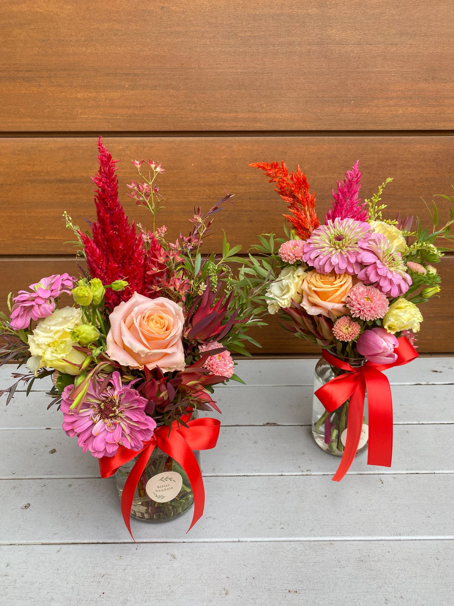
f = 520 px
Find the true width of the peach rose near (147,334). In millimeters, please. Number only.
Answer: 64
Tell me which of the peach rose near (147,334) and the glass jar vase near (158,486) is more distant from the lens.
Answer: glass jar vase
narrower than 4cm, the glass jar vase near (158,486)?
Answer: no
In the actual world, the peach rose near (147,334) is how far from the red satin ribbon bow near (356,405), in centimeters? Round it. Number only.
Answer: 25
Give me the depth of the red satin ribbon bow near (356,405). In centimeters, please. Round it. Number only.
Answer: 53
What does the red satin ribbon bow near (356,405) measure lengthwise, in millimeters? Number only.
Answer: 157
